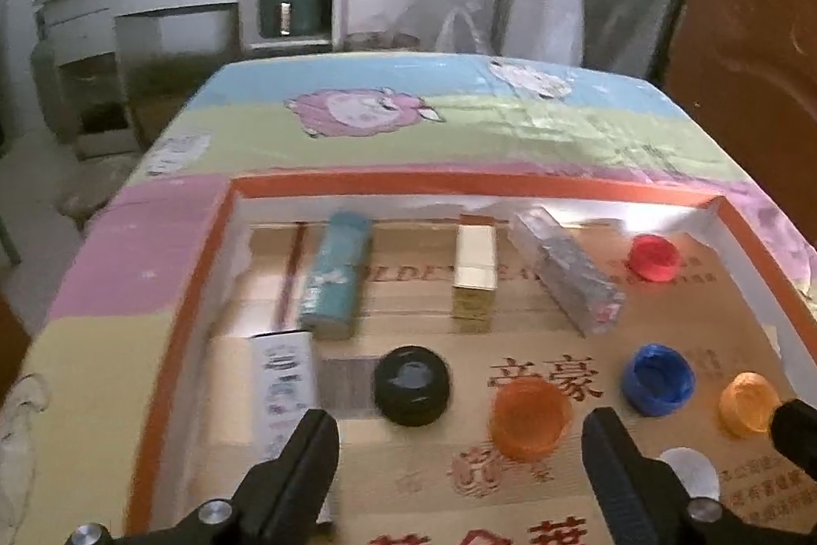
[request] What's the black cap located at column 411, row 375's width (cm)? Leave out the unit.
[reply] 2.8
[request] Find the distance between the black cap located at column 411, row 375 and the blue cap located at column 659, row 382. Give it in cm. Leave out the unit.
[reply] 10.6
